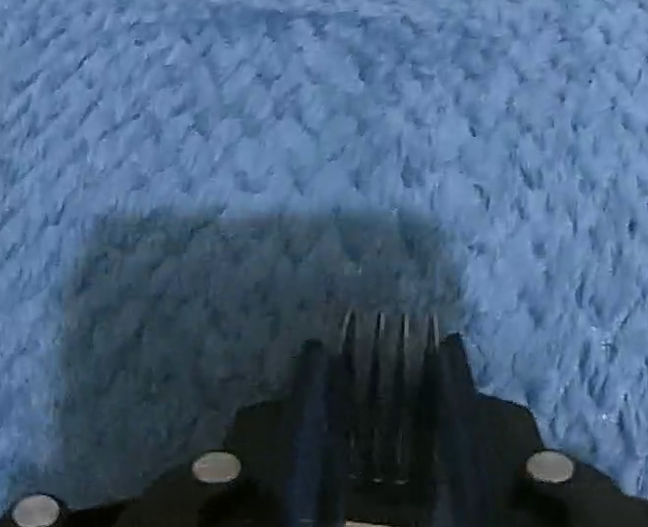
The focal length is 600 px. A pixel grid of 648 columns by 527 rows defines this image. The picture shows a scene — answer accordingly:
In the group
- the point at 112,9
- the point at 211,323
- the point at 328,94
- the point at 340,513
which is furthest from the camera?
the point at 112,9

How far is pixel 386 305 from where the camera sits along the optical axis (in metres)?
0.14

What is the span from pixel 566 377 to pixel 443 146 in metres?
0.07

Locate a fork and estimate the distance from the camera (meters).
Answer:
[382,415], 0.121 meters

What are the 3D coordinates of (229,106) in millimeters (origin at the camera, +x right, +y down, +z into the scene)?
(-28, -44, 166)

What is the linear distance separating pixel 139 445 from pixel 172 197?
0.07 meters

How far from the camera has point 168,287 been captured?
144mm

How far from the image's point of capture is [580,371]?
12.2 cm

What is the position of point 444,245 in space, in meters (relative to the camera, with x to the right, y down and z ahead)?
(0.028, -0.004, 0.140)

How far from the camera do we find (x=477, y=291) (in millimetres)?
134

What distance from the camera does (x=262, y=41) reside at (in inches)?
6.96

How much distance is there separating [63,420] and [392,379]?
7.9cm

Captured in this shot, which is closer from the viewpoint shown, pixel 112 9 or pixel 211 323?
pixel 211 323

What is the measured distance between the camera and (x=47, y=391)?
0.14 meters

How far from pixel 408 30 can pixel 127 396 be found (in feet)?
0.42

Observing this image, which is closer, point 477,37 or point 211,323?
point 211,323

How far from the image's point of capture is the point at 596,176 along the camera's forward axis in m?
0.14

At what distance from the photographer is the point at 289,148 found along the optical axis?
157mm
